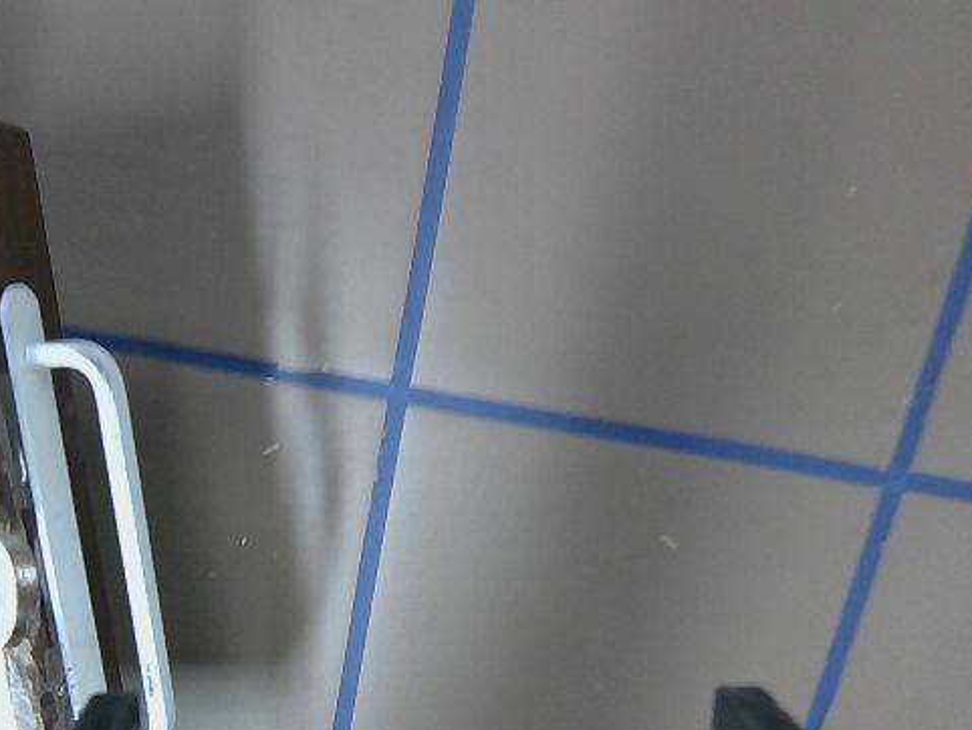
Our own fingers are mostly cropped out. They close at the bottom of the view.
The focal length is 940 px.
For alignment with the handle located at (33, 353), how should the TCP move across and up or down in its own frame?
Move 12.7cm to the left and 4.7cm up.
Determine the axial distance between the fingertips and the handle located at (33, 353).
I'd say 17.6cm.
